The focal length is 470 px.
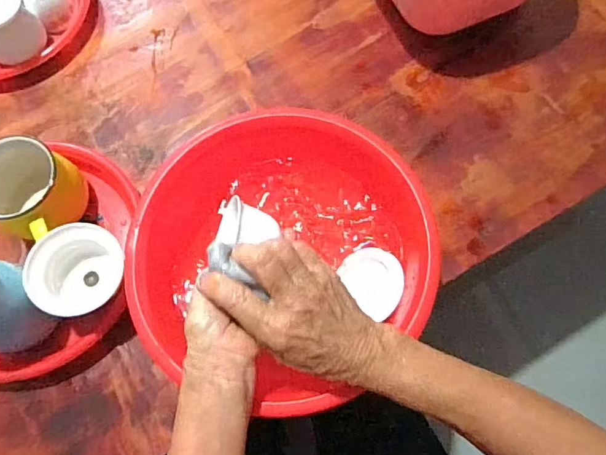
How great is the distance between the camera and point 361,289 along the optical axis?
0.461 meters

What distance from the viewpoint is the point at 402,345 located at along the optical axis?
1.127ft

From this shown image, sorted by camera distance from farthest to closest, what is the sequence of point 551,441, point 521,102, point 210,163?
1. point 521,102
2. point 210,163
3. point 551,441

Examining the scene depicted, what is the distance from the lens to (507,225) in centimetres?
50.5

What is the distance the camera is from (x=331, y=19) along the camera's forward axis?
610 millimetres

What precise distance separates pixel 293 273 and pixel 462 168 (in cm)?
28.8

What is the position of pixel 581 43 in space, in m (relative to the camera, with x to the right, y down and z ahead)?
(0.347, -0.229, 0.575)

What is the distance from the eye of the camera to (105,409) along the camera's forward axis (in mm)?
468

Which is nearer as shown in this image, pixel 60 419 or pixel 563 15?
pixel 60 419

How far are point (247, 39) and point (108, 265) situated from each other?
32.9 centimetres

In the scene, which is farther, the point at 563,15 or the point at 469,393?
the point at 563,15

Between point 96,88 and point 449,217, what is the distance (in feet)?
1.501

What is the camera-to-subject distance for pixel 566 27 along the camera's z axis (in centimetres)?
58.7

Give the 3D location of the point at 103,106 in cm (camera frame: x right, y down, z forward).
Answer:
(-24.6, -14.9, 58.1)

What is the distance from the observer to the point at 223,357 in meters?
0.351

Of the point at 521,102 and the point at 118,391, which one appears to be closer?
the point at 118,391

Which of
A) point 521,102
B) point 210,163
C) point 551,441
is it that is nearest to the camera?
point 551,441

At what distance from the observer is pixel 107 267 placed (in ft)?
1.650

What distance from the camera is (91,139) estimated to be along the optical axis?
56.5 centimetres

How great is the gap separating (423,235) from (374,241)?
2.69 inches

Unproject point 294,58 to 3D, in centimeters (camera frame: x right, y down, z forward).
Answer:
(-1.1, -21.4, 59.3)

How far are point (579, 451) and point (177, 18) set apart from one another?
0.639 m

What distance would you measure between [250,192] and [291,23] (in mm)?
253
